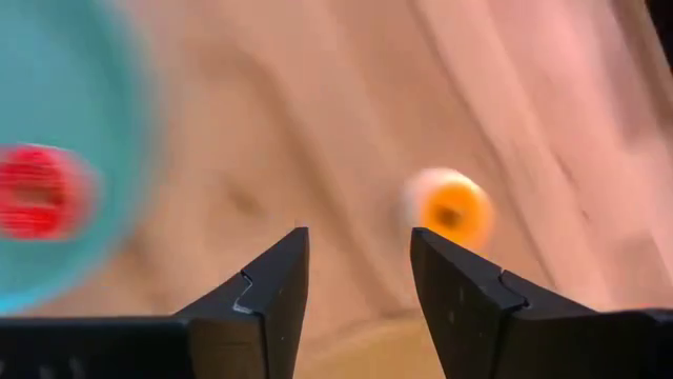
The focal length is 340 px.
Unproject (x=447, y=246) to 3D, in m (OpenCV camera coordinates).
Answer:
(0.029, 0.015, 0.090)

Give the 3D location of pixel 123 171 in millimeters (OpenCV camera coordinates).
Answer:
(-117, -9, 189)

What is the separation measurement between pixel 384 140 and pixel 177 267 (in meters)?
0.141

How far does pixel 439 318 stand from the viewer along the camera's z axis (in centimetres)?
8.7

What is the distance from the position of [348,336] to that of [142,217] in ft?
0.454

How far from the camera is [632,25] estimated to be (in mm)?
213

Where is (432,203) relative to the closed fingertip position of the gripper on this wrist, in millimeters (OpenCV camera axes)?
(44, -10, 82)

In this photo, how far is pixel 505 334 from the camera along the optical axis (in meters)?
0.061

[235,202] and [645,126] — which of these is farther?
[645,126]

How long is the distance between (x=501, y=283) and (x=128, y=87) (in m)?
0.202

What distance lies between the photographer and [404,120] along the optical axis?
0.203 metres

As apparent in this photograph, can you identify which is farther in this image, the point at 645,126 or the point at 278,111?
the point at 645,126

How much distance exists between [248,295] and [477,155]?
18.2cm

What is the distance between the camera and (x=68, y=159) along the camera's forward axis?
179 millimetres

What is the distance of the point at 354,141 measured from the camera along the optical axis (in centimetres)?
20.1

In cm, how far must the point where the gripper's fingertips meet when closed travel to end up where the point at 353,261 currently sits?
10.0

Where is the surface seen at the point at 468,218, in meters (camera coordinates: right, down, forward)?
(0.075, 0.017, 0.192)

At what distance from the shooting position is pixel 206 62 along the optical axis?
191 mm

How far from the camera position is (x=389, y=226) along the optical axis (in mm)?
206

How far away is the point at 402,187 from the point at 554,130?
10.4 cm

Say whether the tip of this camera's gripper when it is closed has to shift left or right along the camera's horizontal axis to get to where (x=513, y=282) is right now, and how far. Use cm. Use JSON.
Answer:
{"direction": "right", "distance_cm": 2.6}

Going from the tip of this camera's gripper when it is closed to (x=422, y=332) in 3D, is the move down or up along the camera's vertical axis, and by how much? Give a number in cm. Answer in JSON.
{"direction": "down", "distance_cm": 7.0}

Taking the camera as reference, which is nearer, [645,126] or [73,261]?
[73,261]

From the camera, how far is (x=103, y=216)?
189mm

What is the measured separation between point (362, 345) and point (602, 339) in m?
0.183
